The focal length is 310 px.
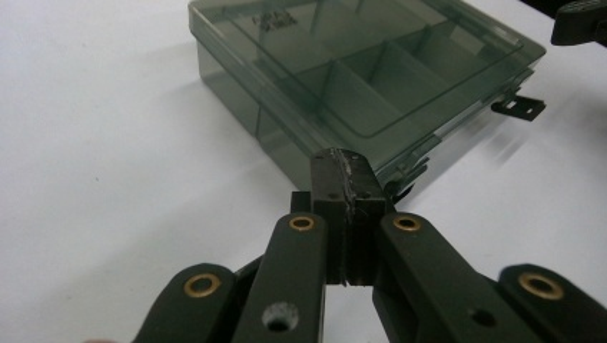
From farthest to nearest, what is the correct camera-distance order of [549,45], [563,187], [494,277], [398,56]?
1. [549,45]
2. [563,187]
3. [398,56]
4. [494,277]

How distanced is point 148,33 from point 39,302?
177 millimetres

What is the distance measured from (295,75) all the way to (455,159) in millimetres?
124

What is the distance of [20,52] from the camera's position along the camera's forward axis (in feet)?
0.592

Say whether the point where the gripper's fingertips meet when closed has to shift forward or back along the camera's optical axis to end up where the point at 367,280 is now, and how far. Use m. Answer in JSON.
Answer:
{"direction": "back", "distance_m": 0.029}

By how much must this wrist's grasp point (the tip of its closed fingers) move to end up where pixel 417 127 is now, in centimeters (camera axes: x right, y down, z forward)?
(4.4, -2.3, 3.7)

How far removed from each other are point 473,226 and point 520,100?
4.10 inches

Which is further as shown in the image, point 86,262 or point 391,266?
point 86,262

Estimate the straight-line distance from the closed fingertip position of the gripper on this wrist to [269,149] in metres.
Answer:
0.063

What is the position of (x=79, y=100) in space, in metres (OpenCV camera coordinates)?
(-0.123, -0.039, 0.169)

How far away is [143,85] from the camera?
0.186 meters

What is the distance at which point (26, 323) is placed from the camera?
10.9 centimetres

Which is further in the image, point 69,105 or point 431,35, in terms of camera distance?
point 431,35

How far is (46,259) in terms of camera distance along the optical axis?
0.398ft

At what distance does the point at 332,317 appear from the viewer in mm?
131

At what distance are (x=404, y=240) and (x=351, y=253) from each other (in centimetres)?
1.7

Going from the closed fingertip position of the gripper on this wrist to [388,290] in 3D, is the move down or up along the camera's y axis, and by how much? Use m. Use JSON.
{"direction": "down", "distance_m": 0.027}

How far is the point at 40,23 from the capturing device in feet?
0.651

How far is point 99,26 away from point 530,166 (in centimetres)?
31.3

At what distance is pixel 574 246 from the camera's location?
183 millimetres

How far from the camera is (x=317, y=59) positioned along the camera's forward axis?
16.9 centimetres

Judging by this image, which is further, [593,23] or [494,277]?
[593,23]

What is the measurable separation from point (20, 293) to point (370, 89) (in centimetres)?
16.9

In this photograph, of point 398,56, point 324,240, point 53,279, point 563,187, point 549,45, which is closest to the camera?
point 324,240

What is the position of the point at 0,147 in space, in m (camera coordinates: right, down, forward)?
(-0.141, -0.011, 0.144)

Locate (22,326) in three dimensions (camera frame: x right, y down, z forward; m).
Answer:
(-0.098, 0.054, 0.108)

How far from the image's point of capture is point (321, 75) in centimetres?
16.3
